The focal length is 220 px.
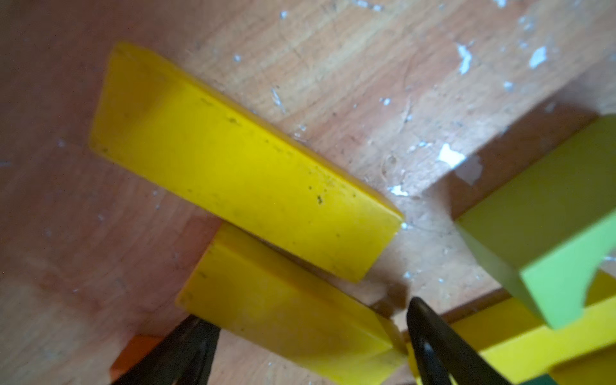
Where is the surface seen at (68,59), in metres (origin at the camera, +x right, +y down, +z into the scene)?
(-0.072, -0.035, 0.064)

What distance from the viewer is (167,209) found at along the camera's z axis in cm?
8.0

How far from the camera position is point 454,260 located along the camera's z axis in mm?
92

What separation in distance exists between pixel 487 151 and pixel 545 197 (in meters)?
0.021

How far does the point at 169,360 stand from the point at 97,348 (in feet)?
0.219

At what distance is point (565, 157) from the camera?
73 millimetres

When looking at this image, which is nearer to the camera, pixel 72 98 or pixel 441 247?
pixel 72 98

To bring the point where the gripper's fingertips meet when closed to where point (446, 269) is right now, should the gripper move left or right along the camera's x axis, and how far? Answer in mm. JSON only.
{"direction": "right", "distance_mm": 59}

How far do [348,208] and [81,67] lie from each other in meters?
0.090

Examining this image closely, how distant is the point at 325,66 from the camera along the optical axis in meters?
0.067

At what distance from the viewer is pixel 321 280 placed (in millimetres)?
88

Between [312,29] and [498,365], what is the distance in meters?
0.144

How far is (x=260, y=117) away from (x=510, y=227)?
87 millimetres

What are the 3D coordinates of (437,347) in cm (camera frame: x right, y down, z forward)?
(4.2, 5.0, 7.1)

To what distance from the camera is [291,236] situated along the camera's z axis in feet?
0.230

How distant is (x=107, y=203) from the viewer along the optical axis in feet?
0.256

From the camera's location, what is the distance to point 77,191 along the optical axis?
7.6cm

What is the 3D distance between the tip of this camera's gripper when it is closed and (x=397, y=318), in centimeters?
4.1

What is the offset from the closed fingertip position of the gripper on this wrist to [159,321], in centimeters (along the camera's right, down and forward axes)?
(-6.8, 0.6, 0.1)

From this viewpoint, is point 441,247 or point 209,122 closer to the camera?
point 209,122

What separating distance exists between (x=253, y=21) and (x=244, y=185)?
0.146 feet

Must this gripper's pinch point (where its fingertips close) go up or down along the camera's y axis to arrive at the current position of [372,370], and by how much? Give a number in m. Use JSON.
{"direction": "down", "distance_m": 0.019}

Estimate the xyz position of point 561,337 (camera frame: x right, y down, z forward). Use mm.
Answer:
(103, 59, 89)

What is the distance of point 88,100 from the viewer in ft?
0.222
